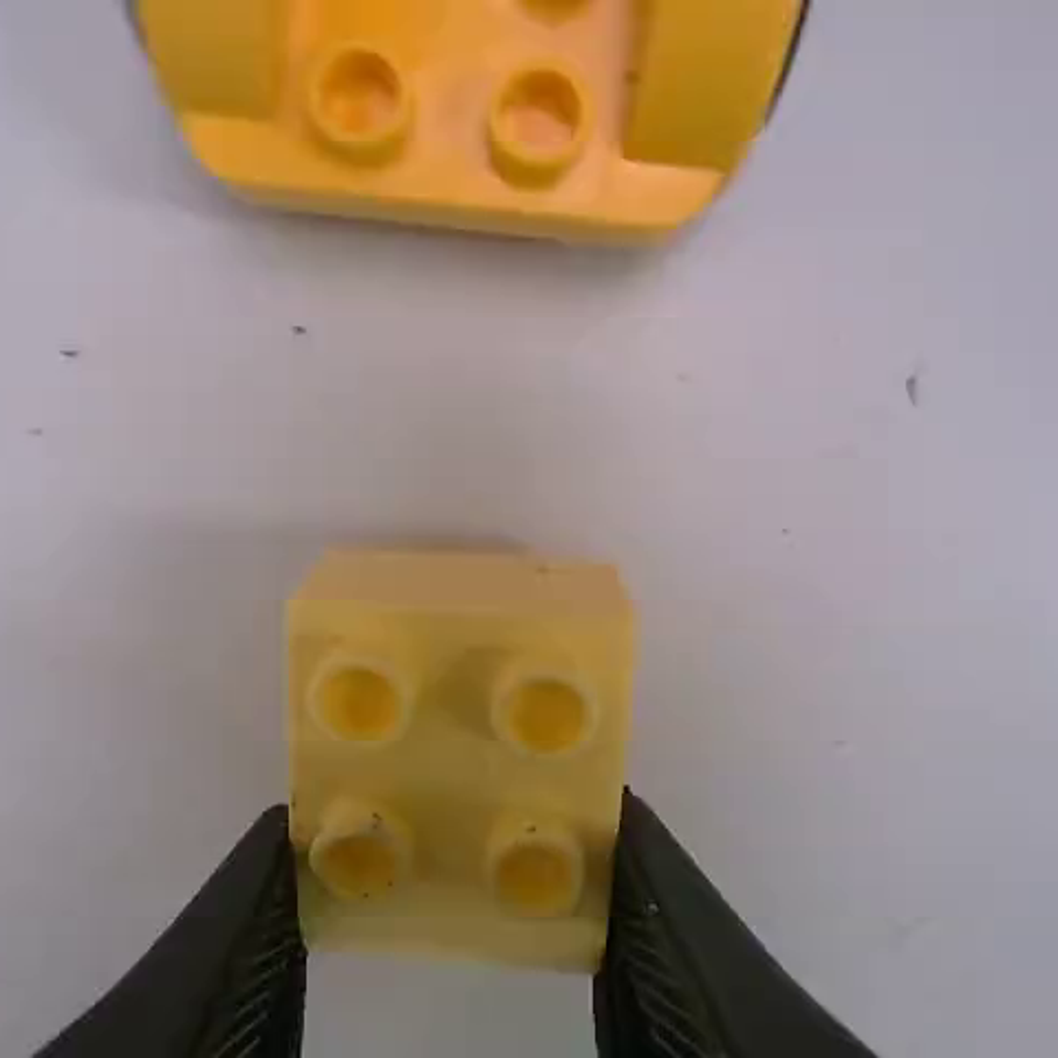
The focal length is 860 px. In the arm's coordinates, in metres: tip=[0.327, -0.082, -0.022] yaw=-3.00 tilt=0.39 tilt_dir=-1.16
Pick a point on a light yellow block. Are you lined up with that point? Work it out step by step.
Light yellow block: at (463, 750)
Where the gripper would land: (453, 849)
Error right in the picture ≈ 0.002 m
Error up in the picture ≈ 0.016 m
Picture right, in the arm's axes = (cos(yaw), sin(yaw)) = (cos(-3.00), sin(-3.00)) = (-0.990, -0.141)
Picture up, in the arm's axes = (-sin(yaw), cos(yaw)) = (0.141, -0.990)
Move = error right × picture right + error up × picture up = 0.002 × (-0.990, -0.141) + 0.016 × (0.141, -0.990) = (0.000, -0.016) m
Target = tip + move = (0.327, -0.082) + (0.000, -0.016) = (0.327, -0.098) m
Length of the move = √(0.000² + (-0.016)²) = 0.016 m
Lined up (within 0.02 m)? 0.016 < 0.02, so yes
